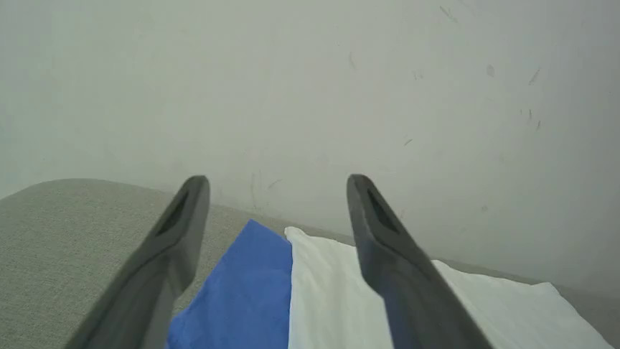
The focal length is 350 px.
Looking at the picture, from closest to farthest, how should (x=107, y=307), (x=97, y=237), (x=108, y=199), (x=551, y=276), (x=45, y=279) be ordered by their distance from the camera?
(x=107, y=307)
(x=45, y=279)
(x=97, y=237)
(x=108, y=199)
(x=551, y=276)

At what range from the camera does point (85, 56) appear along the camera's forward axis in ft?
1.75

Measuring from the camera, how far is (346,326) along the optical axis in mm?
307

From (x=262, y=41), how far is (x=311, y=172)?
0.737ft

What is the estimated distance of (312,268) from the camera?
0.37 meters

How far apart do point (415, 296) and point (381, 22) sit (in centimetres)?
48.0

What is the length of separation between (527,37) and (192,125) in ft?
1.70

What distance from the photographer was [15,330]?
0.26 metres

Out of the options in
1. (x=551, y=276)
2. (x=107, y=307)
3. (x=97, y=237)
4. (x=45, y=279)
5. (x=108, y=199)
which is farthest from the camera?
(x=551, y=276)

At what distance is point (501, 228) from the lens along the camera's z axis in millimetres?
595

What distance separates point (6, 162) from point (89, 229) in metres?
0.43

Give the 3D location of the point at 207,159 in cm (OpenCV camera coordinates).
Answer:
(-17.7, -2.6, 59.8)

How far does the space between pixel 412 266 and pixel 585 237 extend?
661 mm

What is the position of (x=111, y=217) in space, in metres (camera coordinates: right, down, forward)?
(-0.232, 0.051, 0.406)

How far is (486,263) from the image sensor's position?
622 mm

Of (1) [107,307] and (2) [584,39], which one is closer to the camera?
(1) [107,307]

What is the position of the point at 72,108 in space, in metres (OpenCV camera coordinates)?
(-0.412, -0.112, 0.577)

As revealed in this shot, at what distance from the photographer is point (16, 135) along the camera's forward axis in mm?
607

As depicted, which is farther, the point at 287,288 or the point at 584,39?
the point at 584,39

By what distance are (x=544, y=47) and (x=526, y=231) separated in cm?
29.0

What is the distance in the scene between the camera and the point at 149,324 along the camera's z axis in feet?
0.21

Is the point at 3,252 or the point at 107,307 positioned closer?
the point at 107,307

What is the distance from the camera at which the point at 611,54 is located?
47.6 cm
